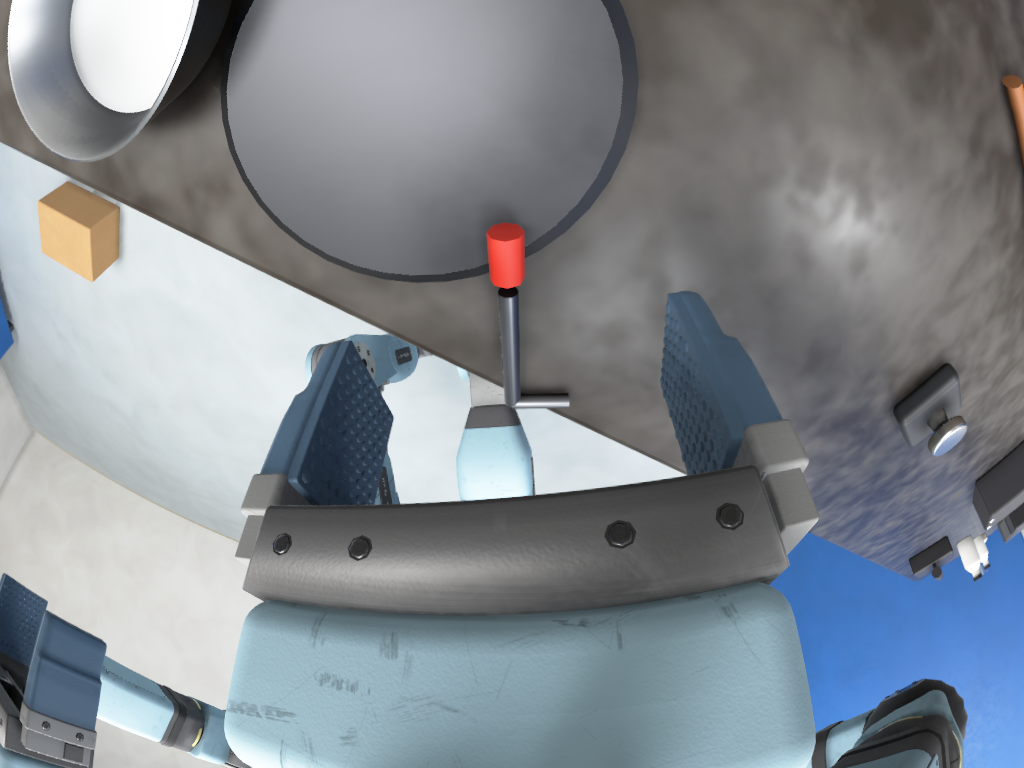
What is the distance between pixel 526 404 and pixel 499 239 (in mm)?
123

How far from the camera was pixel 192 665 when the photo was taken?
214.1cm

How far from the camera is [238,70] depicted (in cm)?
11.6

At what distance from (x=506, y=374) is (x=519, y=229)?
9.3cm

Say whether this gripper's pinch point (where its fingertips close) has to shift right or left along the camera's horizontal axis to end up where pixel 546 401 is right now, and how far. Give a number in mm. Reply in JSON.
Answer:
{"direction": "right", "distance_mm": 21}

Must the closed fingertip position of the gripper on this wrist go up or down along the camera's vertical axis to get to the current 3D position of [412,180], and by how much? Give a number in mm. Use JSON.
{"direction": "up", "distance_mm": 80}

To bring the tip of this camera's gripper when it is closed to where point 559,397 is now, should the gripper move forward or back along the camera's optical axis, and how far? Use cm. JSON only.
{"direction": "forward", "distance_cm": 13.4}

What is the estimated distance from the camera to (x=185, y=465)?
2.155 m

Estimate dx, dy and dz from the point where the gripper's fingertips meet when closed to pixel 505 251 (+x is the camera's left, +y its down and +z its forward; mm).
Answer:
(3, -48, 38)

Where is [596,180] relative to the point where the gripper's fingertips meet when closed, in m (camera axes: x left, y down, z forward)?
(-0.036, -0.081, 0.033)

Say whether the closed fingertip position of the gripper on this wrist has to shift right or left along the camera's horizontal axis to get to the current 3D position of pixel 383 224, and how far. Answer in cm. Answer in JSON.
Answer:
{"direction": "left", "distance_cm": 5.9}

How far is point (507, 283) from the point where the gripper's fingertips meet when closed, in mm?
64

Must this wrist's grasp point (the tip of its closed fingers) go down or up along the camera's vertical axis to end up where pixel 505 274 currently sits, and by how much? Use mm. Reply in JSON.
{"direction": "up", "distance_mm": 41}

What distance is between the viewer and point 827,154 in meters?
0.148

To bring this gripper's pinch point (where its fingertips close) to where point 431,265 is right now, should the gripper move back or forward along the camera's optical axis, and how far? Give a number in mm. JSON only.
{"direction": "forward", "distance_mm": 61}

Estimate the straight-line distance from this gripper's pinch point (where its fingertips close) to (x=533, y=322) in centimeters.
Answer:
10.4

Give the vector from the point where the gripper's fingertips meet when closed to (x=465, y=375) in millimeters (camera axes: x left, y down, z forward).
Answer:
(90, -9, 674)

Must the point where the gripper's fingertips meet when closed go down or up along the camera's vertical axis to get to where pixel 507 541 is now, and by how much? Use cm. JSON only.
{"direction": "down", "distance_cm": 3.1}

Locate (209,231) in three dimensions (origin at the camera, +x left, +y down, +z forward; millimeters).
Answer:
(168, -85, 182)
